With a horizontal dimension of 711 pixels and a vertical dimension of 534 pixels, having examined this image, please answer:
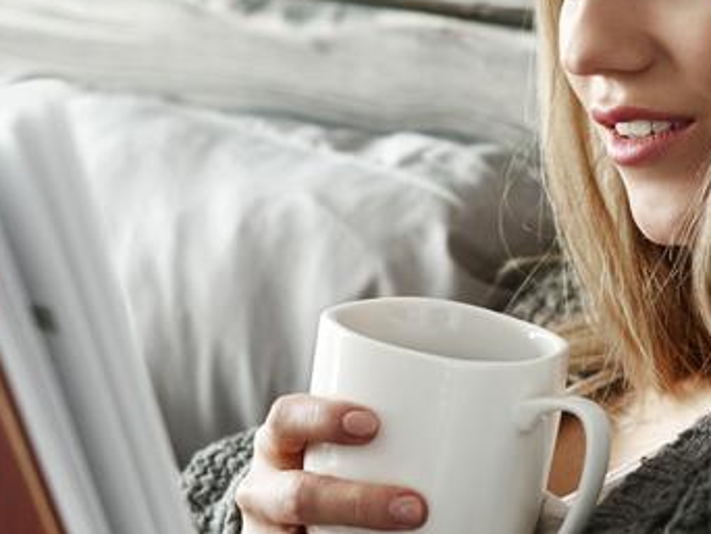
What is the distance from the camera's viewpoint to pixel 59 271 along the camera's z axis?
1.59ft

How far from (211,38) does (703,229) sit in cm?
79

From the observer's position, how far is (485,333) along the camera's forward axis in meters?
0.75

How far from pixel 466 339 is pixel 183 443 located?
40 cm

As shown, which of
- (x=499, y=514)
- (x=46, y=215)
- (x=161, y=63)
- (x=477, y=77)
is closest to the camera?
(x=46, y=215)

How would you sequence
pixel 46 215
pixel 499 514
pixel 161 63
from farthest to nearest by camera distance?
pixel 161 63 > pixel 499 514 > pixel 46 215

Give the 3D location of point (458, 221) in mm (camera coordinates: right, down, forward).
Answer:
(71, -31, 1055)

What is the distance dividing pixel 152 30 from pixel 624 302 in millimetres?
746

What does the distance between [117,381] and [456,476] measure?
0.21 meters

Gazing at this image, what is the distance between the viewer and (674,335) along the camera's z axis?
3.09 feet

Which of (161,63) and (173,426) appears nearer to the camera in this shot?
(173,426)

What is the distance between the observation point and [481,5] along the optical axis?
1.25m

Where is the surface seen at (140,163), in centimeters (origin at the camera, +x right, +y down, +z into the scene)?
(-17, -8, 117)

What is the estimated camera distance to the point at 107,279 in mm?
494

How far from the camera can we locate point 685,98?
79 centimetres

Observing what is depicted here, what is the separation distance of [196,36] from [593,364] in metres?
0.65

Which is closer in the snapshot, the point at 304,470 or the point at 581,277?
the point at 304,470

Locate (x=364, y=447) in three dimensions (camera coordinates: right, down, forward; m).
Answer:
(0.00, 0.08, 0.67)

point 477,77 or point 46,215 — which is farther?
point 477,77

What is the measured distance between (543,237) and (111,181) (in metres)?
0.33

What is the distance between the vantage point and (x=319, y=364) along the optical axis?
70cm

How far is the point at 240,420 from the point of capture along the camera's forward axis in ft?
3.48

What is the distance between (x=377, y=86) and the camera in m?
1.34
